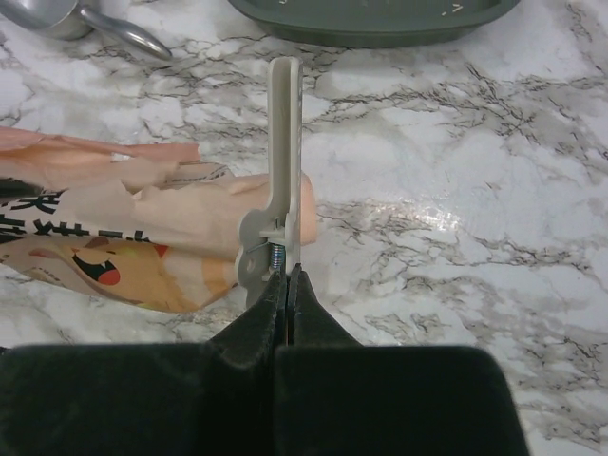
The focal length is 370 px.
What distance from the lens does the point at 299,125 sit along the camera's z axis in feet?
0.469

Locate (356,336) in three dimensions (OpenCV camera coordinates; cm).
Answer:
(4.6, 9.7, 33.9)

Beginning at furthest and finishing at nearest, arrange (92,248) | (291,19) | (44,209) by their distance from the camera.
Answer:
(291,19) → (92,248) → (44,209)

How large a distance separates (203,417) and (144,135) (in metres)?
0.370

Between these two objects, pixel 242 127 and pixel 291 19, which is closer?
pixel 291 19

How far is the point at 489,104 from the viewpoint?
0.337 metres

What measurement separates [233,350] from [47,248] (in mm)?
225

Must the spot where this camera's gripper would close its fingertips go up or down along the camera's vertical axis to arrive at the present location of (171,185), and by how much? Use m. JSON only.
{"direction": "up", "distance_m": 0.045}

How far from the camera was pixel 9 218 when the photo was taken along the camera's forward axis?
0.183m

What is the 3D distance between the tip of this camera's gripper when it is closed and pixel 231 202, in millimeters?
68

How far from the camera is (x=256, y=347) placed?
7.8 cm

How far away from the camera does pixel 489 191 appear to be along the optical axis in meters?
0.335

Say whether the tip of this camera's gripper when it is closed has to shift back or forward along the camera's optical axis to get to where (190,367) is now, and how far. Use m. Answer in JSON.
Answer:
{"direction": "back", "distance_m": 0.115}

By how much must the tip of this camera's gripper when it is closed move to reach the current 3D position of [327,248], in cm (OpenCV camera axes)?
(2.5, -0.3, 19.4)

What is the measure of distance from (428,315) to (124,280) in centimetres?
25.2

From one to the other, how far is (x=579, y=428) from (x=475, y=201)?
21.9cm

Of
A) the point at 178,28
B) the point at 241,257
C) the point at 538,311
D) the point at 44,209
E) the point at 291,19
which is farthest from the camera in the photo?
the point at 178,28

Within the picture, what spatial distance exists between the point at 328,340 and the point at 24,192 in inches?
7.89

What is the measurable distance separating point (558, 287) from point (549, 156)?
0.118m

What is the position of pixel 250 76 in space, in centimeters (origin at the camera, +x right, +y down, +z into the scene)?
(-5.3, -14.6, 35.2)

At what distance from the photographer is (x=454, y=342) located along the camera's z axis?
0.333 metres

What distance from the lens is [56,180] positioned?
0.693ft

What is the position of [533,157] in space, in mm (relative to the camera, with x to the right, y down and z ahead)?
(204, -66, 333)

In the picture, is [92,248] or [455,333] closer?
[92,248]

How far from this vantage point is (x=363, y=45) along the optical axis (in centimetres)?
33.2

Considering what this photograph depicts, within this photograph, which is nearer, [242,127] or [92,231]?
[92,231]

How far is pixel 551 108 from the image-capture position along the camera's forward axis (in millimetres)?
333
